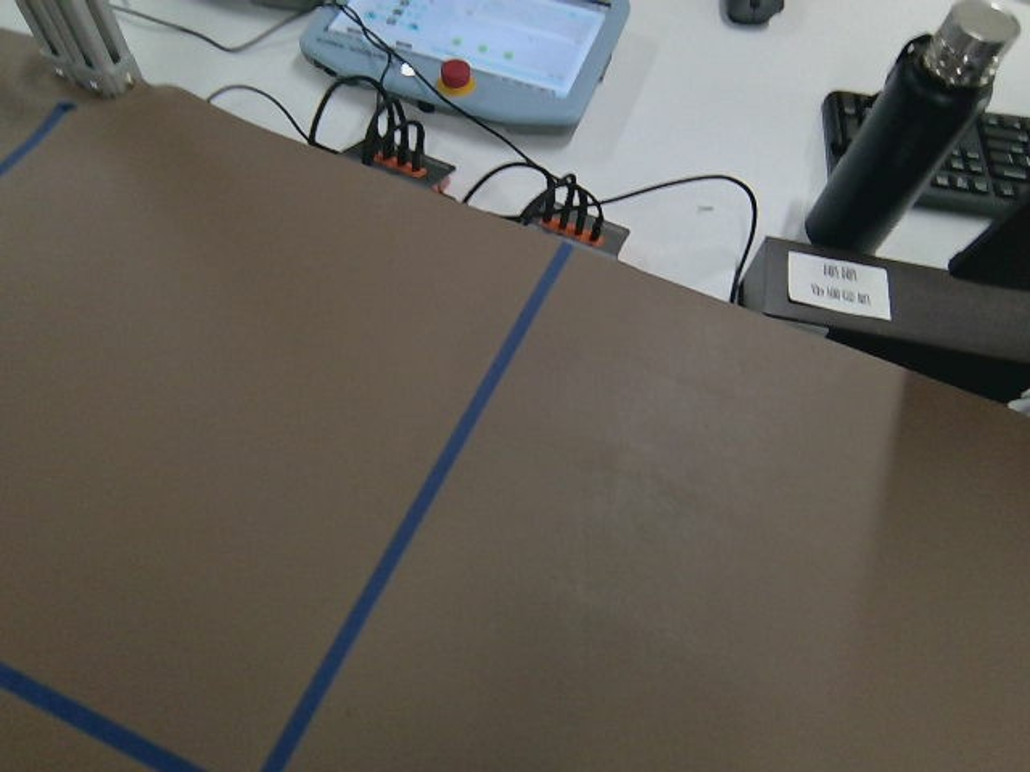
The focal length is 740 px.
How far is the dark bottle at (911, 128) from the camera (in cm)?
52.1
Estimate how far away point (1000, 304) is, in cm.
52.8
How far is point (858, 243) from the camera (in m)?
0.604
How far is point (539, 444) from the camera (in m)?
0.452
